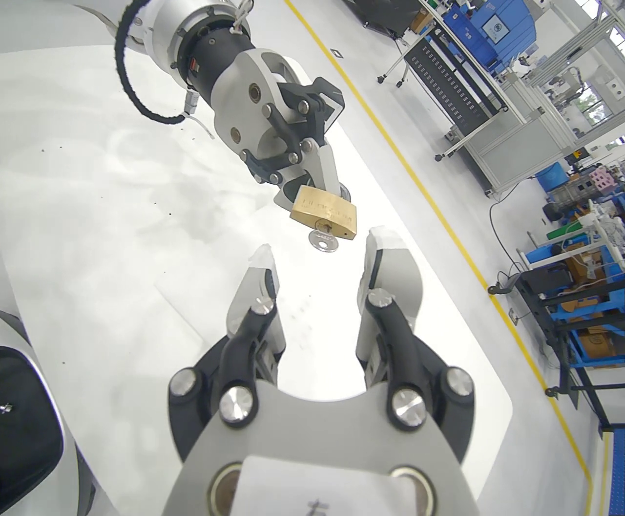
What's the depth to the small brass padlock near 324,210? That's 157 millimeters.
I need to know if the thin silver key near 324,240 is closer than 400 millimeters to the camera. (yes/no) yes
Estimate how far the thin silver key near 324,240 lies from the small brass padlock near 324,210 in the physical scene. About 23 millimeters apart.
